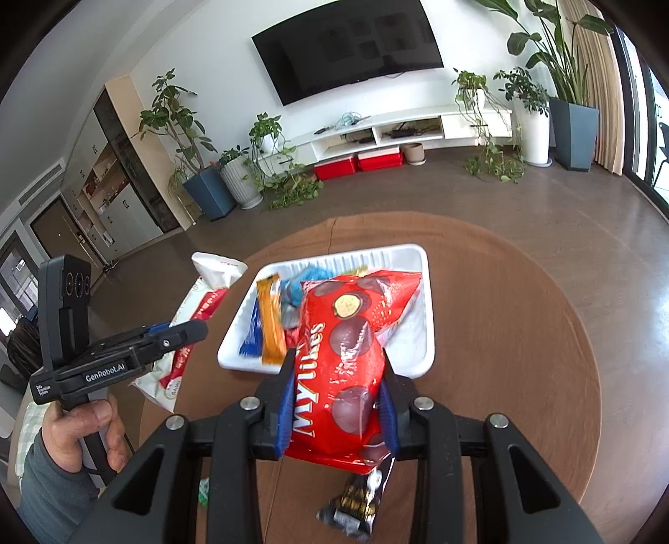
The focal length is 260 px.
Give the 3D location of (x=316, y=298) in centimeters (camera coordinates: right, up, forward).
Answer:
(-0.9, -0.4, 11.3)

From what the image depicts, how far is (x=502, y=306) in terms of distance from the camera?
0.259m

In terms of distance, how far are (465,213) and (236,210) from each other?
83.05 inches

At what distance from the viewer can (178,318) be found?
18.4 cm

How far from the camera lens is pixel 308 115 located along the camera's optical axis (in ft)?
5.855

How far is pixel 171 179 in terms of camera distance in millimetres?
2210

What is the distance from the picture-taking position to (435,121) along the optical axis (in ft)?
5.009

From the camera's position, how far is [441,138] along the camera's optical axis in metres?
1.465

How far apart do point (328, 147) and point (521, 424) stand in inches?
87.84

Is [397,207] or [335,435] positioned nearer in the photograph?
[335,435]

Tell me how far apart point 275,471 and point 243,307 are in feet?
0.793

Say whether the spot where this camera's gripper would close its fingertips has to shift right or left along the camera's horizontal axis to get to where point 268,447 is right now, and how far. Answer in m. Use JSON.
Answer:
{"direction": "left", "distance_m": 0.020}

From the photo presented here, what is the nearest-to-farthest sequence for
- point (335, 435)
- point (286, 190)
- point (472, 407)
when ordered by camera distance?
point (335, 435), point (472, 407), point (286, 190)

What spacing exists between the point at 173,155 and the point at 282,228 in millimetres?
1925

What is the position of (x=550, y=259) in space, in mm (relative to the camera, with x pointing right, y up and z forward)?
(927, 133, 809)

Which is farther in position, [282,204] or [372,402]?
[282,204]

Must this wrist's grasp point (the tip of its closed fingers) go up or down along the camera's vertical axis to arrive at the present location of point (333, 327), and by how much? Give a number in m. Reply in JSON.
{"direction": "up", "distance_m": 0.022}

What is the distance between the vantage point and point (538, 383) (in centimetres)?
18.3

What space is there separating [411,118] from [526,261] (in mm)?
1644

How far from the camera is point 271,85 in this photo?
158.6 cm

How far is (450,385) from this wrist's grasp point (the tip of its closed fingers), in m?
0.159

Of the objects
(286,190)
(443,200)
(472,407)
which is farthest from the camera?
(286,190)

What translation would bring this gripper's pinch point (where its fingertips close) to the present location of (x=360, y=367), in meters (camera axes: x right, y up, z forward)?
(0.008, 0.009, -0.042)

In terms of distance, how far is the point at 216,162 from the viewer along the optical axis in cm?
199.9

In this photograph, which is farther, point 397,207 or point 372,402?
point 397,207

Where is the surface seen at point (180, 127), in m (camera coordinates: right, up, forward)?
(-1.562, 1.640, 1.824)

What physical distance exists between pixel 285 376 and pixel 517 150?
2218 millimetres
